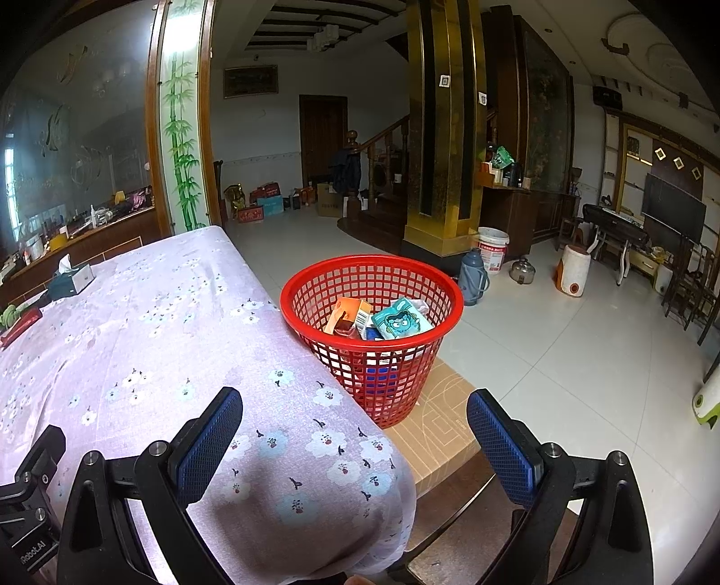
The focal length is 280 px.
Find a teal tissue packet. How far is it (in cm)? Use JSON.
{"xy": [398, 321], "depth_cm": 33.4}
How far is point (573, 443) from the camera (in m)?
0.843
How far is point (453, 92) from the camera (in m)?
1.344
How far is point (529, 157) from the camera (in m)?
2.191
